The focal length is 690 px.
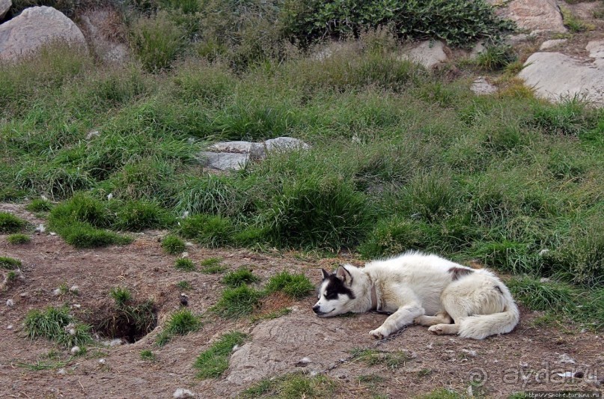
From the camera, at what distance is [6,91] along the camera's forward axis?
10.2m

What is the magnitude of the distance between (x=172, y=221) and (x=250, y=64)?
16.0 ft

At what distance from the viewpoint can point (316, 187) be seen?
296 inches

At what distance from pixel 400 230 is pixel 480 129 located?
2928mm

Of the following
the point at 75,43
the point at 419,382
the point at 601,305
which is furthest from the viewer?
the point at 75,43

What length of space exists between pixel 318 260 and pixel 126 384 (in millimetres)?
2686

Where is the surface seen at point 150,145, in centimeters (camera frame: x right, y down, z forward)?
(-197, -70, 899)

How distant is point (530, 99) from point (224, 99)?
15.4 ft

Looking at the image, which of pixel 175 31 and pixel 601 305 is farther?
pixel 175 31

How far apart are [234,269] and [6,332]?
2125 mm

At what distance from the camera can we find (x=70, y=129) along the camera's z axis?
9.40 metres

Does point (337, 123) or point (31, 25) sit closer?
point (337, 123)

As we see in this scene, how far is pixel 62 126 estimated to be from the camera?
946 centimetres

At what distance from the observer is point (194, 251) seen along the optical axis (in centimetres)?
733

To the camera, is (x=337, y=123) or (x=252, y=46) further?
(x=252, y=46)

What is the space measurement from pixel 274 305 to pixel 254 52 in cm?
742

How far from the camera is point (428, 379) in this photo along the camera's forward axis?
15.6 ft

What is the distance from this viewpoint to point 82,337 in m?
5.84

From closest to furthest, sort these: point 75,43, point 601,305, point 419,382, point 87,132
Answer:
1. point 419,382
2. point 601,305
3. point 87,132
4. point 75,43

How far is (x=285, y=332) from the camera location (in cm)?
541

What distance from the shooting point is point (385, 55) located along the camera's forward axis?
450 inches

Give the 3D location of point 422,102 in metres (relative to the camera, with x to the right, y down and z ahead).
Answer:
(1.82, -1.46, 10.48)

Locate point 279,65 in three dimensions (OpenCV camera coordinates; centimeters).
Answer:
(-38, -224, 1161)
